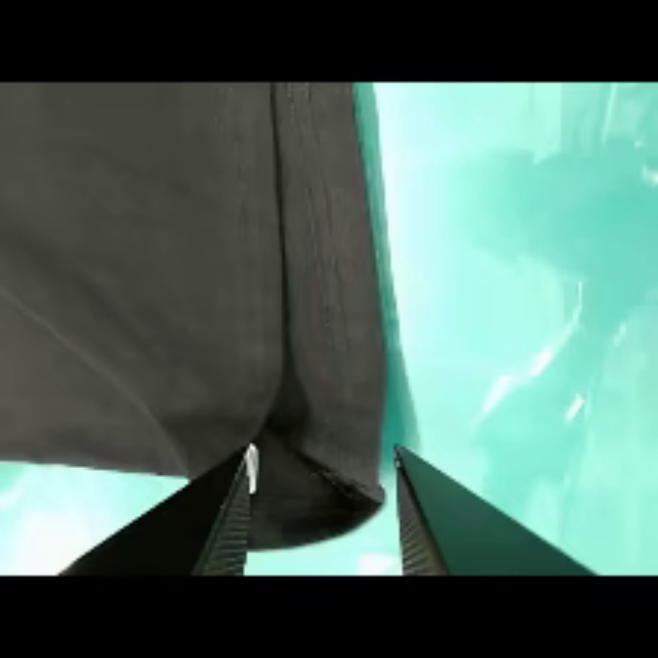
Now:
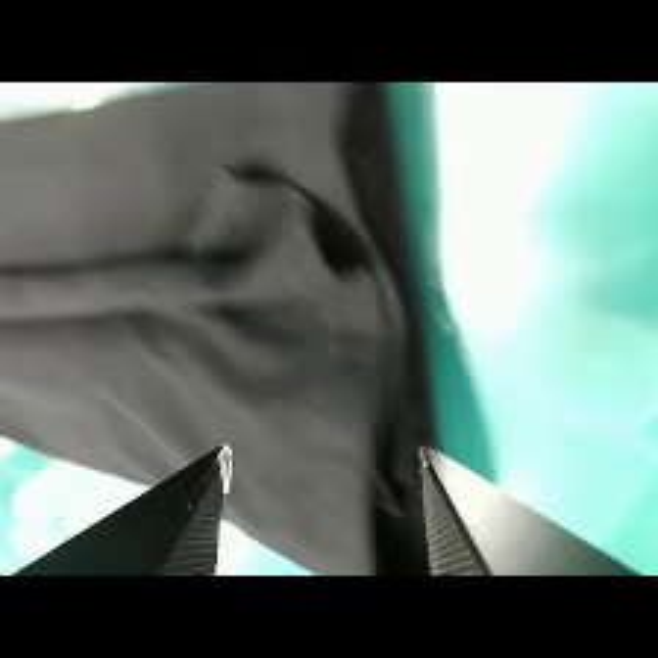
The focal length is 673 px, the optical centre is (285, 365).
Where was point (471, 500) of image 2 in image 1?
on the gripper
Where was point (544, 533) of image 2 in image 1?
on the gripper
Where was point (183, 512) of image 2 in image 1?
on the gripper
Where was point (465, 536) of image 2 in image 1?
on the gripper
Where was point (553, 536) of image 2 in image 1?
on the gripper
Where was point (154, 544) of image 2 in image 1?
on the gripper
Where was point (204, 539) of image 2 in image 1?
on the gripper
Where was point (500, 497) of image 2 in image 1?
on the gripper
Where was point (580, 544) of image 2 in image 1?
on the gripper
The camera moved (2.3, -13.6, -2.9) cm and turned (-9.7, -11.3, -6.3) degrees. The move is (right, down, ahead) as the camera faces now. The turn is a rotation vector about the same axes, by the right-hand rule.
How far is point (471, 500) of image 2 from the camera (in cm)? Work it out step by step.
Match in image 1: it moves with the camera, so can't triangulate
Depth by eye ≈ 14.0 cm
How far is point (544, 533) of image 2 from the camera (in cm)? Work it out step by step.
Match in image 1: it moves with the camera, so can't triangulate
Depth by eye ≈ 12.1 cm
